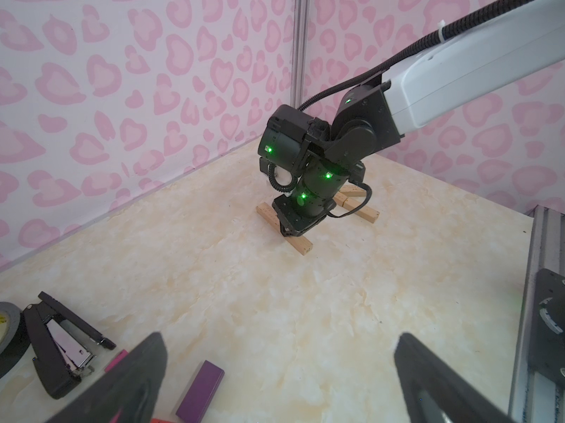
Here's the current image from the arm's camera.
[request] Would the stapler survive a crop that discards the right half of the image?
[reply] yes
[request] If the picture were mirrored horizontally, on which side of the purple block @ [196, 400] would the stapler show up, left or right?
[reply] right
